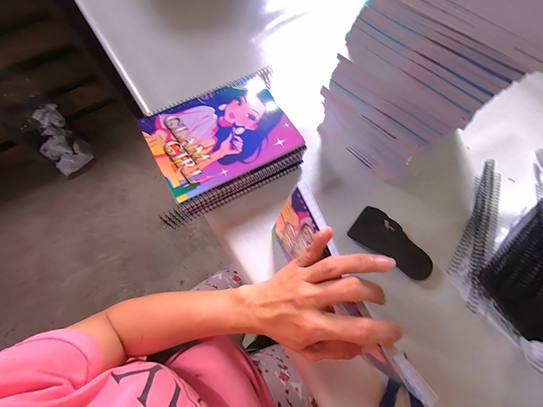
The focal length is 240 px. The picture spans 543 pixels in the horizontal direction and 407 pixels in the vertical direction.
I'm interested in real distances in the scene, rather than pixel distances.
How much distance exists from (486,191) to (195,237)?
103.3 centimetres

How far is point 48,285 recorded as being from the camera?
40.21 inches

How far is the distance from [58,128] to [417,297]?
4.391 ft

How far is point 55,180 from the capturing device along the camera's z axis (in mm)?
1127

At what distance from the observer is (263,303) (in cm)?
23.3

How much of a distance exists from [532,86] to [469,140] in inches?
7.45

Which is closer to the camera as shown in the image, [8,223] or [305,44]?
[305,44]

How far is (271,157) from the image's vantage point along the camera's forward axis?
34.1 centimetres

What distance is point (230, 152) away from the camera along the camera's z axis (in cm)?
34.0

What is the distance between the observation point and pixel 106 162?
115.7 centimetres

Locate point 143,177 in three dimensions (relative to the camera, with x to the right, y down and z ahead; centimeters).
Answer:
(-61.4, -12.2, 117.0)

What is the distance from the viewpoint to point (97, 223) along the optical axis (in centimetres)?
109.3

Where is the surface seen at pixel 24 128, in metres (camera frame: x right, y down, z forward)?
(-0.965, -0.295, 0.954)

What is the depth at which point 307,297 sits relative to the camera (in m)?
0.197

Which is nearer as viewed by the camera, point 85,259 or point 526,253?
point 526,253

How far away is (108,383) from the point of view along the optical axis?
0.681 feet

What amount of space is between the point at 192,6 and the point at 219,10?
2.60 inches

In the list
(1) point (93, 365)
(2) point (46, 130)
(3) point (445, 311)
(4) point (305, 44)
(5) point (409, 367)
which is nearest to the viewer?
(5) point (409, 367)

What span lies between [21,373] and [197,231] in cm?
98.2

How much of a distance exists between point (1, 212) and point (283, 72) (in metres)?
1.337

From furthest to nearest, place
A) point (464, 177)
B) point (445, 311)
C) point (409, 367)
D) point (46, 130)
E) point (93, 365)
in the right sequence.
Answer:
point (46, 130), point (464, 177), point (445, 311), point (93, 365), point (409, 367)

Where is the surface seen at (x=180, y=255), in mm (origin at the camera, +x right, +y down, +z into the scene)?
(-399, 230, 1075)
